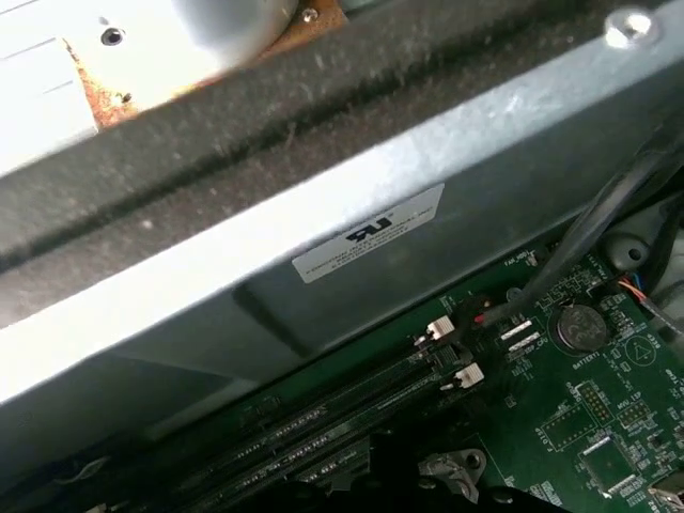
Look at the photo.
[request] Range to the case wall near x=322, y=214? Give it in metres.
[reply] 0.036 metres
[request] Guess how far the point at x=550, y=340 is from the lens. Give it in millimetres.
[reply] 177 millimetres
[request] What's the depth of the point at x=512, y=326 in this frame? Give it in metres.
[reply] 0.180 metres
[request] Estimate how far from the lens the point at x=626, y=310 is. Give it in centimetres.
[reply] 18.0 centimetres
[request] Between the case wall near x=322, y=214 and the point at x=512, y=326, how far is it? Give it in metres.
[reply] 0.165 metres
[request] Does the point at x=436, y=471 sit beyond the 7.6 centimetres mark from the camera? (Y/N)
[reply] Y
